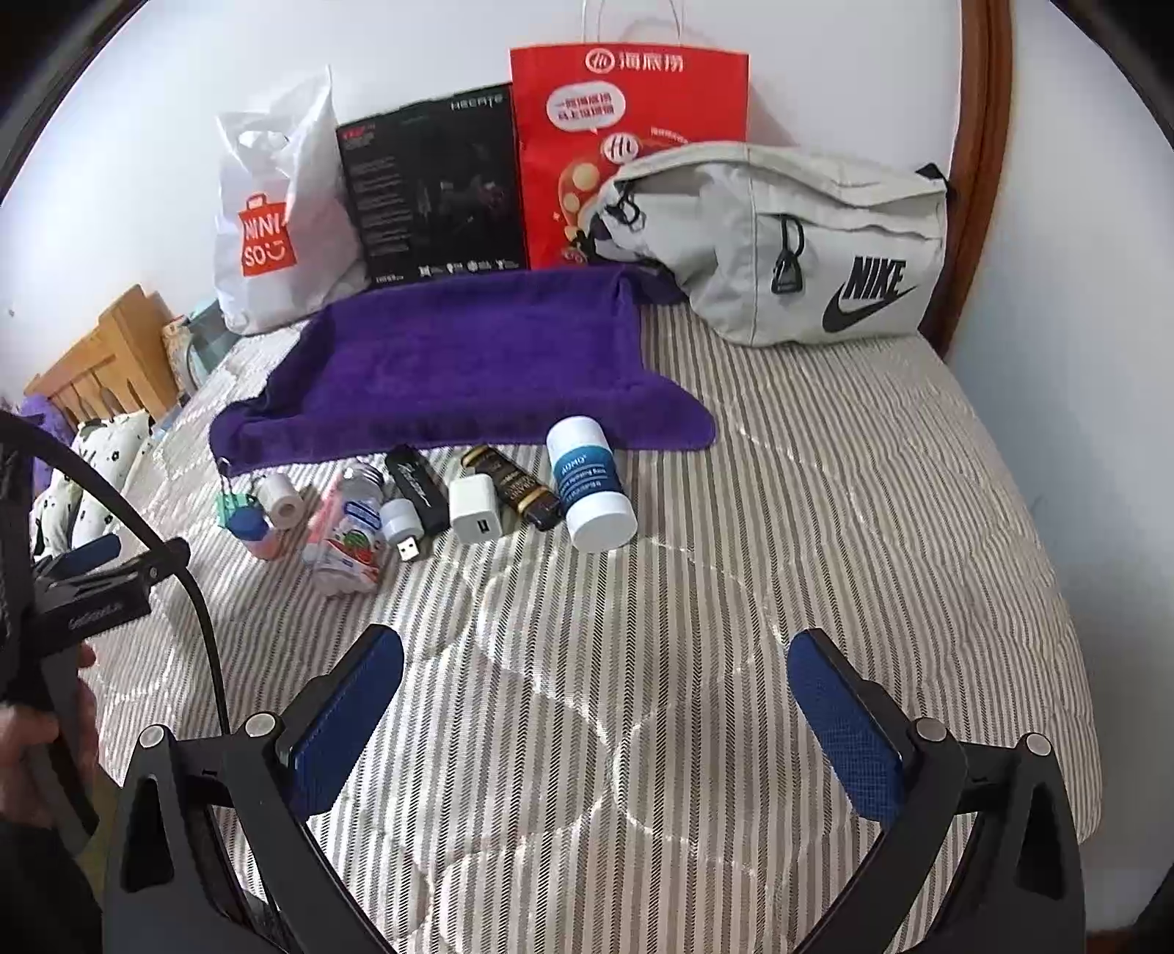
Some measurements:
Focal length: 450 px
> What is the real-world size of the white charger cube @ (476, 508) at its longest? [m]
0.039 m
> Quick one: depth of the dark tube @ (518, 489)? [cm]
26.5 cm
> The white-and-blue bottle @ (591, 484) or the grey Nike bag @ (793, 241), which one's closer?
the white-and-blue bottle
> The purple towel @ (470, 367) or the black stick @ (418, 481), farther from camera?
the purple towel
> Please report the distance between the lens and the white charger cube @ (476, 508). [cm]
23.7 cm
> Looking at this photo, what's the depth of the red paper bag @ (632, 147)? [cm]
33.5 cm
